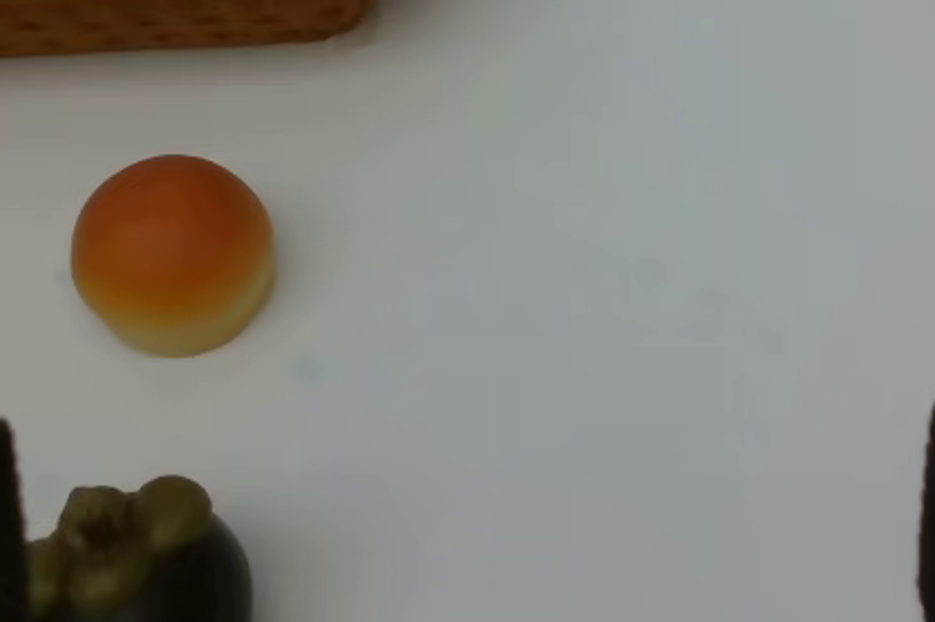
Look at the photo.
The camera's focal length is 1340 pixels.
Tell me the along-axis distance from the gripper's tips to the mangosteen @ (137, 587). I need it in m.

~0.18 m

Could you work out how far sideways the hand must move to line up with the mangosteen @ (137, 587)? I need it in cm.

left by 8 cm

